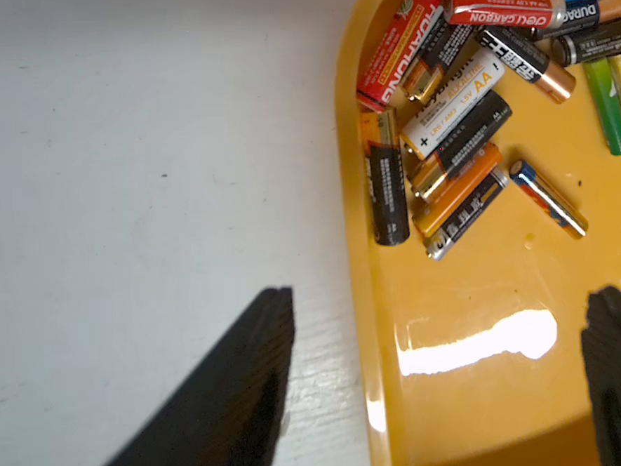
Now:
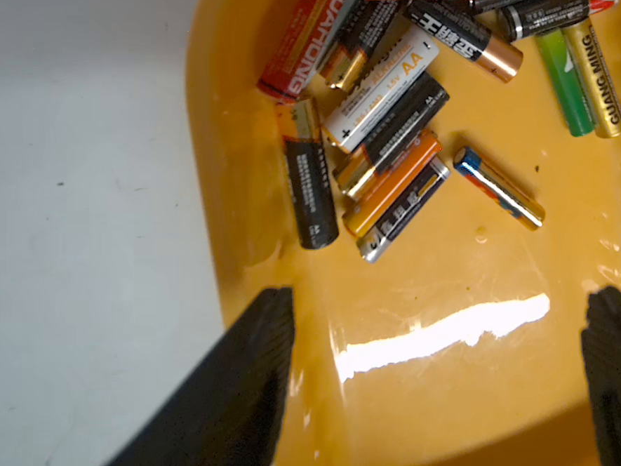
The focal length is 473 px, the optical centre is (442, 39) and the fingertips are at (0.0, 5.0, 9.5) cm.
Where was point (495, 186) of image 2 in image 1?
[547, 196]
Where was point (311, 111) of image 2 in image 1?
[392, 120]
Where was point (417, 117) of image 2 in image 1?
[485, 130]
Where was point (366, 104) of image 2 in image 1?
[442, 116]
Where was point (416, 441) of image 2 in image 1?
[464, 433]
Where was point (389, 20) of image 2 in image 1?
[463, 42]
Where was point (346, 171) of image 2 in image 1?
[420, 176]
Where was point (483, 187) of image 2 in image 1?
[535, 197]
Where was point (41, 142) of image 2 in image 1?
[148, 136]
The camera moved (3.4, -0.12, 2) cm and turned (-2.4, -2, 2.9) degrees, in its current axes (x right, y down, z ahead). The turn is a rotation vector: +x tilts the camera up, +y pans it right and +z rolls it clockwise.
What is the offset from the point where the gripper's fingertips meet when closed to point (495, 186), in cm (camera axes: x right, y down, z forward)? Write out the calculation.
In image 1: (547, 196)
Lens distortion: small
With the camera's turn undone = (547, 196) rotated by (2.4, 2, -2.9) degrees = (570, 170)
Parallax in x = 570 - 495 = 75 px
Pixels from centre = 570 - 442 = 128 px
Depth = (focal length × move right - pixels from centre × move ahead) / parallax = (473 × 3.4 - 128 × 2) / 75 = (1608.2 - 256) / 75 = 1352.2 / 75 = 18.0 cm
Right of the camera ≈ 2.0 cm
Down from the camera ≈ 5.2 cm
From the fingertips = (right, down, depth) - fingertips = (2.0, 5.2, 18.0) - (0.0, 5.0, 9.5) = (2.0, 0.2, 8.5) cm
Would the fingertips close on that exact spot? no
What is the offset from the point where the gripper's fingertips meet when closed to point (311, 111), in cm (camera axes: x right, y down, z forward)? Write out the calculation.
In image 1: (392, 120)
Lens distortion: small
With the camera's turn undone = (392, 120) rotated by (2.4, 2, -2.9) degrees = (413, 102)
Parallax in x = 413 - 311 = 102 px
Pixels from centre = 413 - 442 = -29 px
Depth = (focal length × move right - pixels from centre × move ahead) / parallax = (473 × 3.4 - (-29) × 2) / 102 = (1608.2 - (-58)) / 102 = 1666.2 / 102 = 16.3 cm
Right of the camera = (x - centre x) × depth / focal length = (311 - 442) × 16.3 / 473 = -4.5 cm
Down from the camera = (y - centre y) × depth / focal length = (111 - 39) × 16.3 / 473 = 2.5 cm
From the fingertips = (right, down, depth) - fingertips = (-4.5, 2.5, 16.3) - (0.0, 5.0, 9.5) = (-4.5, -2.5, 6.8) cm
Would the fingertips close on that exact spot? no
